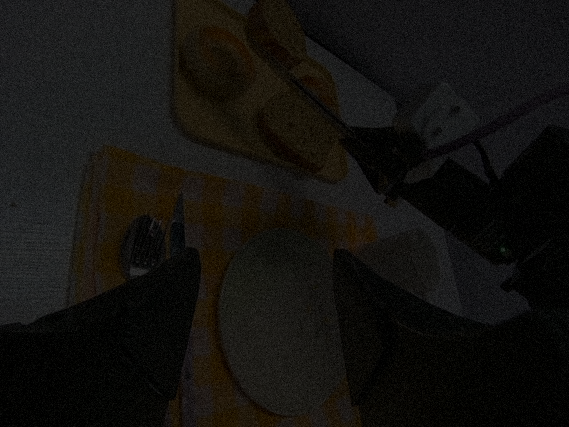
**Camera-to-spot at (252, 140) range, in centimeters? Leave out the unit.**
45.8

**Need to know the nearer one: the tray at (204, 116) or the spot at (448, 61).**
tray at (204, 116)

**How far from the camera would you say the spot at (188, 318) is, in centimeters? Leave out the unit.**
12.9

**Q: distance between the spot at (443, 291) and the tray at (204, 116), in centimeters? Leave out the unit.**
60.2

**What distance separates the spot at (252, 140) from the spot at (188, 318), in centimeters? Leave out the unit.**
35.7

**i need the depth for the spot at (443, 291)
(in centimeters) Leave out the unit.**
72.8

